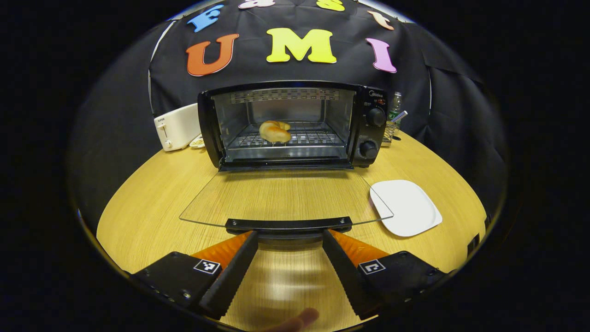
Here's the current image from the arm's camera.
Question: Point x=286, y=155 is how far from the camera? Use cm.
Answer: 28.2 centimetres.

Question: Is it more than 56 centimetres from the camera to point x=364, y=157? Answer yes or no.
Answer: No.

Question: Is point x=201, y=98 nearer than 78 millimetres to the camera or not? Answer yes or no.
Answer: No.

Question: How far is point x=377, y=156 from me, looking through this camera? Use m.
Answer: 0.334 metres.

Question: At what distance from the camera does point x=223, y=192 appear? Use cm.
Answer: 24.0 centimetres.

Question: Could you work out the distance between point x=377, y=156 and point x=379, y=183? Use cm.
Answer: 12.8 centimetres.

